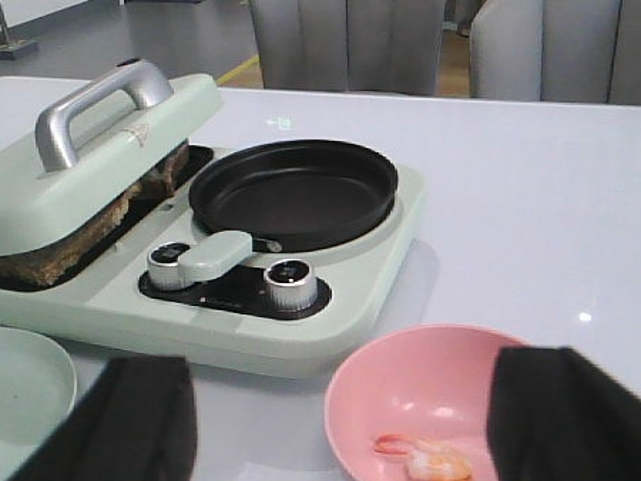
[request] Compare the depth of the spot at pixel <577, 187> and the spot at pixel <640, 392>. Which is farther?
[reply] spot at pixel <577, 187>
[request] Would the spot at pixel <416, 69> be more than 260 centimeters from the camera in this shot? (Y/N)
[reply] N
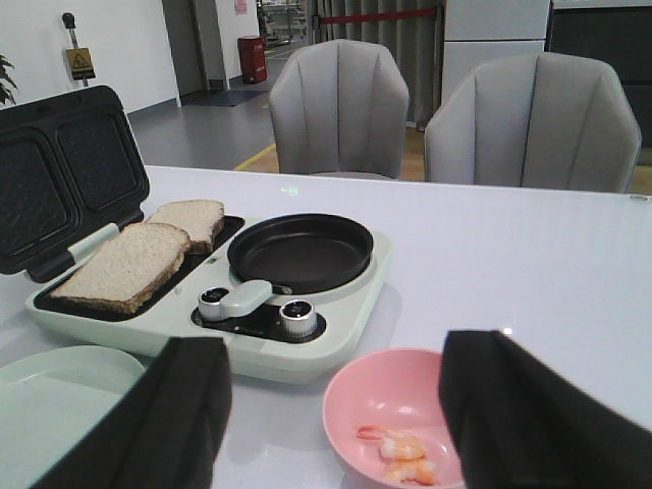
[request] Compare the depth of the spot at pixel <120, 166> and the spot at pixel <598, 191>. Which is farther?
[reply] spot at pixel <598, 191>
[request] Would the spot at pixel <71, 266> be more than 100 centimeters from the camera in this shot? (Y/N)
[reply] N
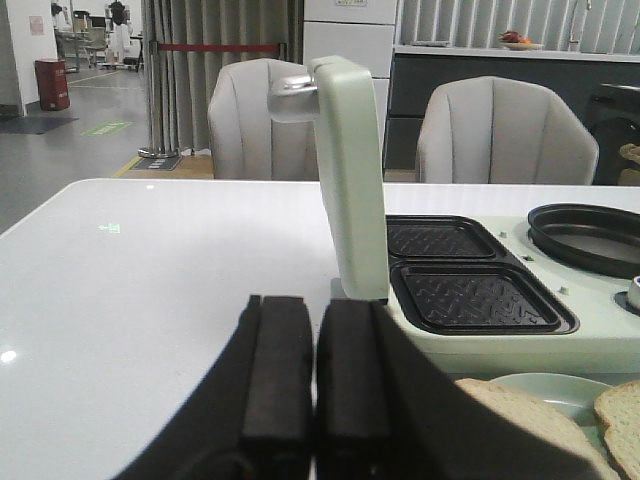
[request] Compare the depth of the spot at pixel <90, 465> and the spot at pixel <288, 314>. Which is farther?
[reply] spot at pixel <90, 465>
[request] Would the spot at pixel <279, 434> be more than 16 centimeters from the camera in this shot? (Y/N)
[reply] N
